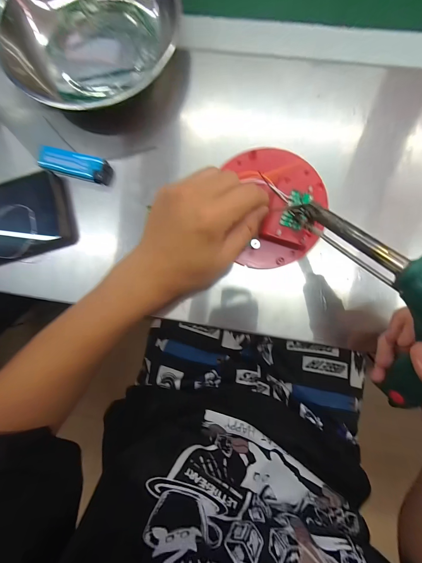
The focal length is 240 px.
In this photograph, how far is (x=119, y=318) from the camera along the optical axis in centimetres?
22.5

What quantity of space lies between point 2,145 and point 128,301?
0.268m

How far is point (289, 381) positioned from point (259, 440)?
108mm

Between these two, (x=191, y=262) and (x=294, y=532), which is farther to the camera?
(x=294, y=532)

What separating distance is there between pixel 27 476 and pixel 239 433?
211 millimetres

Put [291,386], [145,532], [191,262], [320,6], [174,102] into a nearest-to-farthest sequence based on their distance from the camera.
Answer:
[191,262] < [145,532] < [174,102] < [291,386] < [320,6]

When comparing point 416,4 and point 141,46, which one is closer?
point 141,46

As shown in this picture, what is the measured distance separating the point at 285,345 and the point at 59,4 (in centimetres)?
49.0

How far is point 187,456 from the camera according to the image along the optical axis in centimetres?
29.1

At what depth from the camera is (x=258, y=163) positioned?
24.7cm

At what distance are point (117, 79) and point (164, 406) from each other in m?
0.403

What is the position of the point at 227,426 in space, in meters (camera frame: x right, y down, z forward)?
(0.020, 0.173, 0.285)

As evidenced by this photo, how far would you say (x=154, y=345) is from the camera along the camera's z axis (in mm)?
378

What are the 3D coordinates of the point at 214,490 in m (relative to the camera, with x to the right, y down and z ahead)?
(0.004, 0.238, 0.273)

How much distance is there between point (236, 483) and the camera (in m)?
0.270

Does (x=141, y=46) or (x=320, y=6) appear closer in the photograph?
(x=141, y=46)

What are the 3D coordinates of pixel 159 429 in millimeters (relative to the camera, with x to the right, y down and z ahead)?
(-66, 190, 305)

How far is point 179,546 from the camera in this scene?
207mm

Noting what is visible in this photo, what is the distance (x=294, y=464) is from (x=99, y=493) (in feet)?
0.692

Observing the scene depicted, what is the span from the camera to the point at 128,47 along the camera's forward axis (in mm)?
268

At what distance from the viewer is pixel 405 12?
1.708 ft

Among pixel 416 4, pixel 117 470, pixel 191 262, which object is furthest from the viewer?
pixel 416 4

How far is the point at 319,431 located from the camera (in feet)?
1.076
